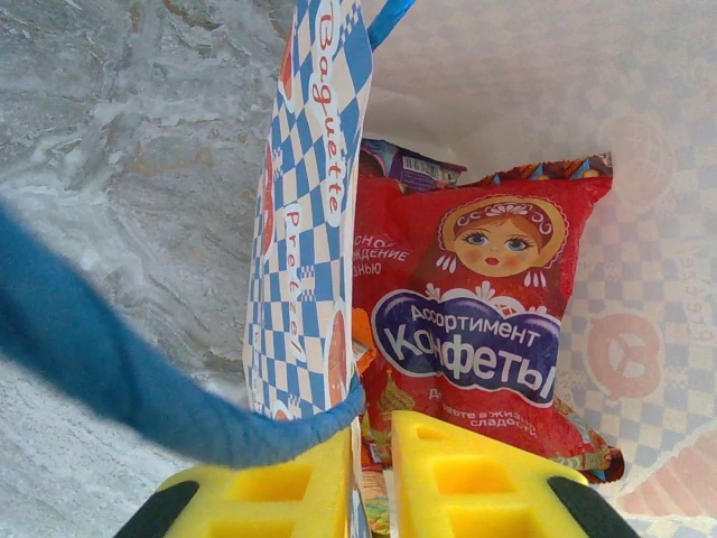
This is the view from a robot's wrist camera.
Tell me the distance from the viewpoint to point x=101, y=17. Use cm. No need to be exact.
32cm
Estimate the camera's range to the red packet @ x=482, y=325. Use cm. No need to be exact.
24cm
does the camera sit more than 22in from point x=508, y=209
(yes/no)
no
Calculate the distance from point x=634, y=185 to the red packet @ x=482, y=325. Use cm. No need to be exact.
13cm
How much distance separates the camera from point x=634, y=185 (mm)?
259mm
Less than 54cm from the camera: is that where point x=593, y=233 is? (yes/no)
yes
